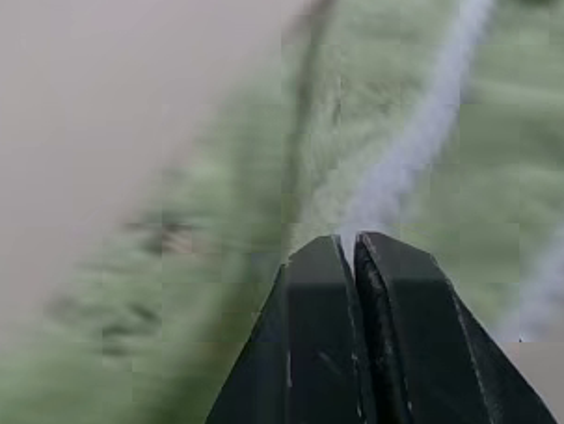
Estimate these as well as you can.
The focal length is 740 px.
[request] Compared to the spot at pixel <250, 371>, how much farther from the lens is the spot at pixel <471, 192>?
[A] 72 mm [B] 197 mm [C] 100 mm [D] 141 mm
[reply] C
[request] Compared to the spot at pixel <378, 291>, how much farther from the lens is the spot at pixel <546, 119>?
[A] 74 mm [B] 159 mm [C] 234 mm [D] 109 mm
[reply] D
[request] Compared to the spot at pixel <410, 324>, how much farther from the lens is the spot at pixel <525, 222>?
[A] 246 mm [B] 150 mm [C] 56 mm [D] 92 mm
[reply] D
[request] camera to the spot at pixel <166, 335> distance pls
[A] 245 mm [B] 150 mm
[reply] B
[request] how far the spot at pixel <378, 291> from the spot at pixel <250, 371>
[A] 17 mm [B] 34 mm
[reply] A
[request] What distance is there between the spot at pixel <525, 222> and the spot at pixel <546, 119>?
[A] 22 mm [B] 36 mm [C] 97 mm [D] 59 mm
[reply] B
